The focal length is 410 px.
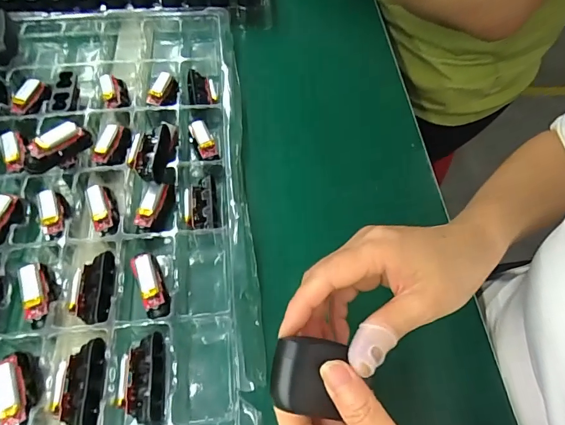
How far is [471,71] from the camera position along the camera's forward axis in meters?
0.65

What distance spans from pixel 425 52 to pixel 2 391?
0.65 m

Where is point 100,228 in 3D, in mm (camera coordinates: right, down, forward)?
(-152, 13, 342)

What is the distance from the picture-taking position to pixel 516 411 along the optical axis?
32.2 cm

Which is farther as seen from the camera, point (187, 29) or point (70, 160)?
point (187, 29)

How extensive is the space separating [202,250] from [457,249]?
20.7cm

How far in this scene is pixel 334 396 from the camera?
0.704ft

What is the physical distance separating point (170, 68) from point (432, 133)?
18.82 inches

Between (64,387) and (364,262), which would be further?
(64,387)

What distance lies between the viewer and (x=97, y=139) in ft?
1.31

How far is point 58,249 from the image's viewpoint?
32.5 centimetres

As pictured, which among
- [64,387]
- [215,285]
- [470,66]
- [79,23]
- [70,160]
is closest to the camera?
[64,387]

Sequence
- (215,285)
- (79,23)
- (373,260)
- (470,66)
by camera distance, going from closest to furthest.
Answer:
(373,260) → (215,285) → (79,23) → (470,66)

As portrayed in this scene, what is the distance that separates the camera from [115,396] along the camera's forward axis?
0.909ft

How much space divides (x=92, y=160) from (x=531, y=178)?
1.233 ft

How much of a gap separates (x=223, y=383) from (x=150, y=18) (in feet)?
1.34

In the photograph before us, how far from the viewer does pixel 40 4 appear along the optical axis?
0.48 m

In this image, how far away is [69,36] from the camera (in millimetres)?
496

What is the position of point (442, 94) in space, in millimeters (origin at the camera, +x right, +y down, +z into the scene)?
(261, -192, 672)

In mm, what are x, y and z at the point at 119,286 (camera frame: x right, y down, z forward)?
(-125, 57, 316)

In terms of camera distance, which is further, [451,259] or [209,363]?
[209,363]

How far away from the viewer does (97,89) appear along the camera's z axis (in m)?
0.43

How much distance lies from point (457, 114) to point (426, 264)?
54.6 cm
